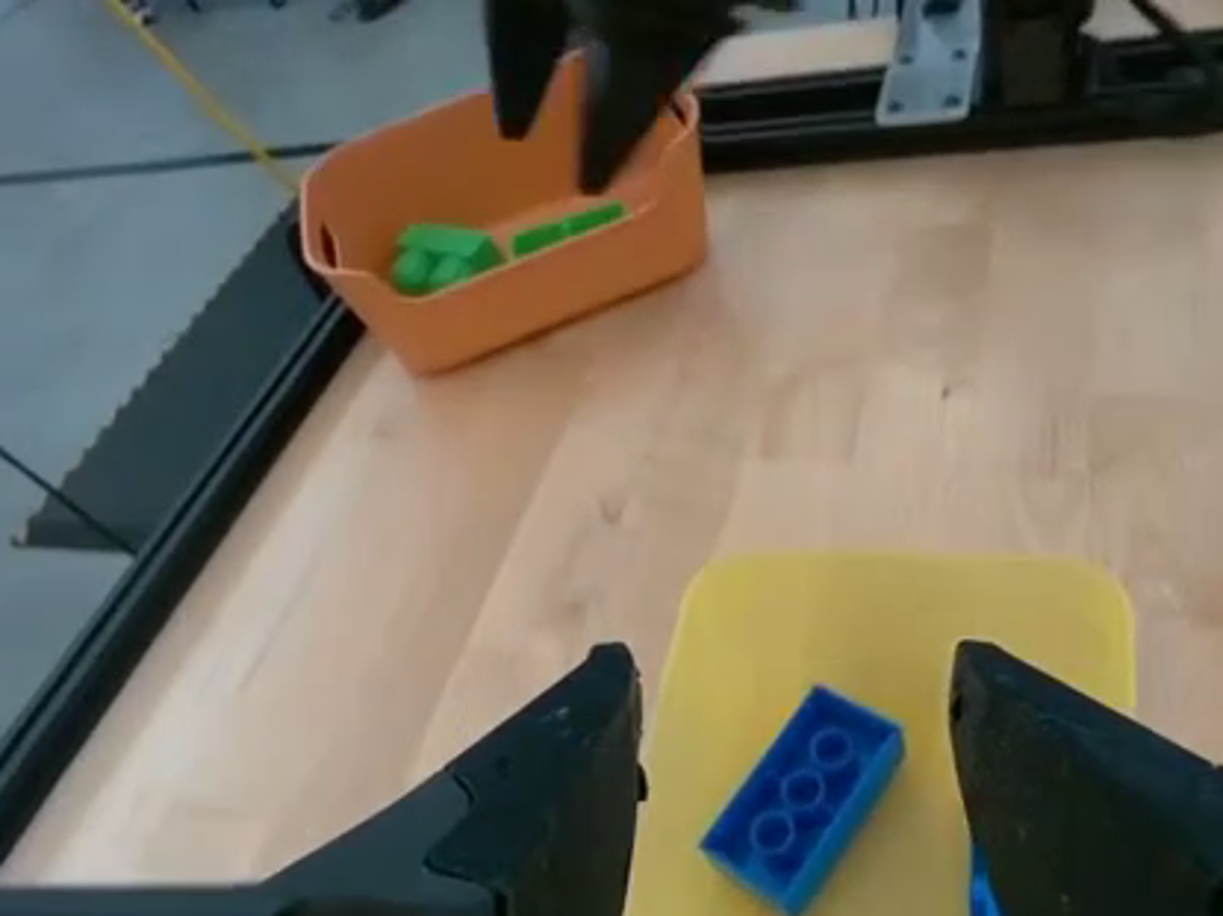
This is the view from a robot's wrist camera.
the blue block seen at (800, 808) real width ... 3 cm.
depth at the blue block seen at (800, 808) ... 28 cm.
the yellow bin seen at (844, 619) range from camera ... 30 cm.
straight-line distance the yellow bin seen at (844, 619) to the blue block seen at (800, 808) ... 6 cm.
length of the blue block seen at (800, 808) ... 6 cm.
